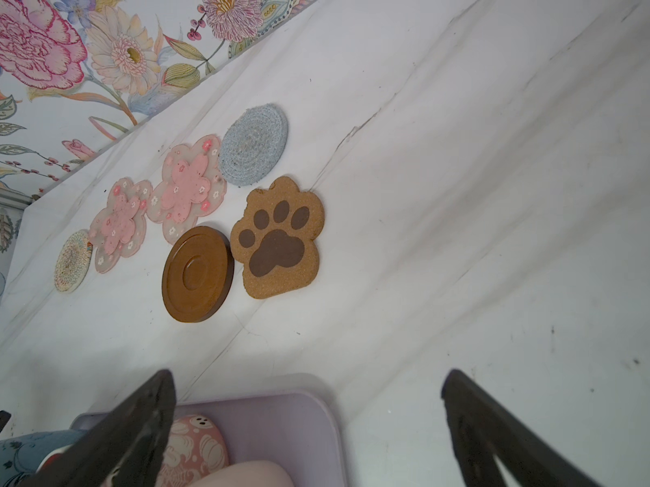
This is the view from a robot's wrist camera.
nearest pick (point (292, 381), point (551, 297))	point (551, 297)
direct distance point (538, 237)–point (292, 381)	0.22m
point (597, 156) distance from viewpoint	0.20m
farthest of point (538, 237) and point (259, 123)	point (259, 123)
